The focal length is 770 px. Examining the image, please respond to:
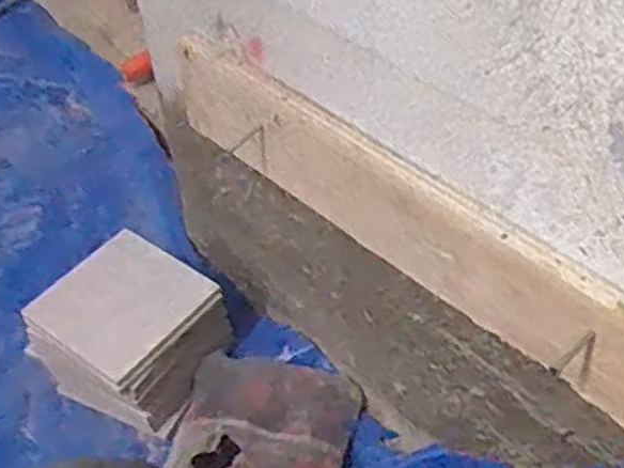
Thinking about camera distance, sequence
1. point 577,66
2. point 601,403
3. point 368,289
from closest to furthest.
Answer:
point 577,66 → point 601,403 → point 368,289

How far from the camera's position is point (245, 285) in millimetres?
889

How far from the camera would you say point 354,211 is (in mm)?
629

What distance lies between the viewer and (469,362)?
658 millimetres

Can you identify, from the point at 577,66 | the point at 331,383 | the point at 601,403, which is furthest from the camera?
the point at 331,383

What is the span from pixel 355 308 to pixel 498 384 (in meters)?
0.173

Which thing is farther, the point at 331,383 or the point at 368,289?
the point at 331,383

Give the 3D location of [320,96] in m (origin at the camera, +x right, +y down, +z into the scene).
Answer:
(0.006, -0.106, 0.595)

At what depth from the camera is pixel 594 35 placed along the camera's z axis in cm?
40.1

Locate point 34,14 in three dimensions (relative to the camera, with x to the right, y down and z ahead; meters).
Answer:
(-0.422, -0.335, 1.199)

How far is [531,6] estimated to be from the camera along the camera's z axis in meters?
0.420

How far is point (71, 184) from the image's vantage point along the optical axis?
1.092m

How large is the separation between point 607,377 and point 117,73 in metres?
0.851

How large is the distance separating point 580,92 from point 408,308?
0.304 metres

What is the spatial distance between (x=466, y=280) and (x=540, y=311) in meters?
0.064

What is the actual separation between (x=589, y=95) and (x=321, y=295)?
0.419 m

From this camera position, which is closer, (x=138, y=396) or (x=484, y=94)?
(x=484, y=94)

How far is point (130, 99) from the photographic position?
1.120m

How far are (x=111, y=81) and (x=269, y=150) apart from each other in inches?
21.66

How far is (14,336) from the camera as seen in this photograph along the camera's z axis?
0.873m

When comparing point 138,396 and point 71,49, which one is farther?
point 71,49

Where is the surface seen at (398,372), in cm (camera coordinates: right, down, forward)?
(8.6, 13.8, 76.6)

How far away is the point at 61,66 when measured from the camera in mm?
1145
